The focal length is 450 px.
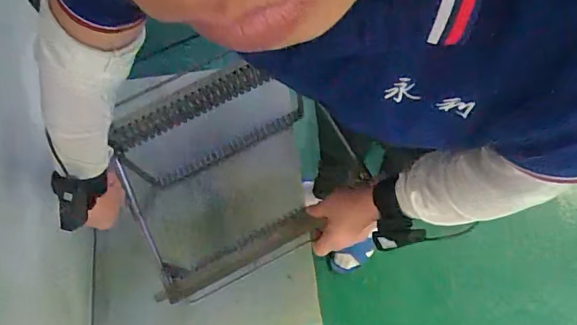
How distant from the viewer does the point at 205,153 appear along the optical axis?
994 millimetres

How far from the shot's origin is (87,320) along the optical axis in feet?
2.848

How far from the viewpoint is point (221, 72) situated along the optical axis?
2.672ft

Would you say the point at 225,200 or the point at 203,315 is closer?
the point at 203,315

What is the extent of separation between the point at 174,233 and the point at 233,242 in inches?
4.84

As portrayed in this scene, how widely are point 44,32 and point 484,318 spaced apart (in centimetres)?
133.4

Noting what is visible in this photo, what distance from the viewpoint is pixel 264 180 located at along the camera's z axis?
996 mm

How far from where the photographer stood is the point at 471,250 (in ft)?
4.550

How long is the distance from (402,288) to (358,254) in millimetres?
163

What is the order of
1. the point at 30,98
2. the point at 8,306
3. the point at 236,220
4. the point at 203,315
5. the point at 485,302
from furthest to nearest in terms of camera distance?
the point at 485,302 → the point at 236,220 → the point at 203,315 → the point at 30,98 → the point at 8,306

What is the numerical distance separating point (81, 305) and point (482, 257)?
1122 mm

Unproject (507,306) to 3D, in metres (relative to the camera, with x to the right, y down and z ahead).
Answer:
(0.652, 0.430, 1.340)

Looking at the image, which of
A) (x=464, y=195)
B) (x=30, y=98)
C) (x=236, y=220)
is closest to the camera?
(x=464, y=195)

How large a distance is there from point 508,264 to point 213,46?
112.5 centimetres

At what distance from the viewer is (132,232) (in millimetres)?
899

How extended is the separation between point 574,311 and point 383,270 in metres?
0.570

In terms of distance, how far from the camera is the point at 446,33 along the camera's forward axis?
0.750ft

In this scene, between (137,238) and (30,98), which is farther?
(137,238)

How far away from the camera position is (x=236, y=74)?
0.828 m

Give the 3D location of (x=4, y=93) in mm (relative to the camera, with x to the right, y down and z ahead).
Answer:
(-444, -108, 702)

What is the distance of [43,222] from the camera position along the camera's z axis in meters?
0.726

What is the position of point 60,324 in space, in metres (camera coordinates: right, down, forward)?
(-0.397, 0.282, 0.782)

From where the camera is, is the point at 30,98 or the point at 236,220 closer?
the point at 30,98
